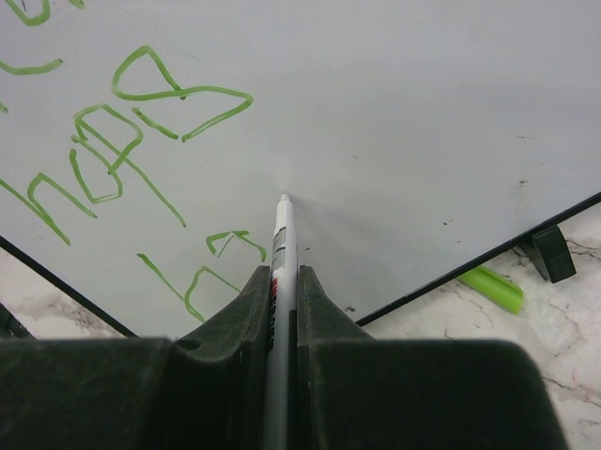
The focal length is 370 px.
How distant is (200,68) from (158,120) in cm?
3.0

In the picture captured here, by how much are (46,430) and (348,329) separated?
6.5cm

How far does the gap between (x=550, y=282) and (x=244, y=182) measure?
0.183 metres

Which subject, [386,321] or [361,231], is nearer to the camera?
[361,231]

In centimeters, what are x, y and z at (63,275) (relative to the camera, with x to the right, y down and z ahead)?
(-13.1, 2.6, 20.0)

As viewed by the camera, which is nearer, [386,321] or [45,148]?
[45,148]

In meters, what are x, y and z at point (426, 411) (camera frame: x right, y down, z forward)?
(0.010, 0.015, 0.031)

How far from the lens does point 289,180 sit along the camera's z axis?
180 millimetres

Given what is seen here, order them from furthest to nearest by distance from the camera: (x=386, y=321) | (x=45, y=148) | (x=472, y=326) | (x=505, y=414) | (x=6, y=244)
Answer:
(x=386, y=321) > (x=472, y=326) > (x=6, y=244) > (x=45, y=148) > (x=505, y=414)

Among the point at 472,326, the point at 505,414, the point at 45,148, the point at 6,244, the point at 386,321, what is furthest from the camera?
the point at 386,321

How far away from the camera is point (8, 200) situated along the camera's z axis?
0.177 m

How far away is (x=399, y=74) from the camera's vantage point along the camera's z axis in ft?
0.522

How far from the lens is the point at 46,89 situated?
153 millimetres

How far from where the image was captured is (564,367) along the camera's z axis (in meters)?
0.199

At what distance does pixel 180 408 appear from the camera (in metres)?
0.037

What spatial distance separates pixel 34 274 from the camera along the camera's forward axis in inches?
16.55

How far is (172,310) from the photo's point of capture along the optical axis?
0.714 feet

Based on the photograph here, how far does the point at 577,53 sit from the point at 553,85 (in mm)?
15

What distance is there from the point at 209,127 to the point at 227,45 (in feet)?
0.115

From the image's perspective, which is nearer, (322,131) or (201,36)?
(201,36)

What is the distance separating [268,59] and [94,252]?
0.134 meters

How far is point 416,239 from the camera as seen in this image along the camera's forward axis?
7.95 inches

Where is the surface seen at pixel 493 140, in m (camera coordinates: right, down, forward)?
(0.092, -0.042, 0.176)
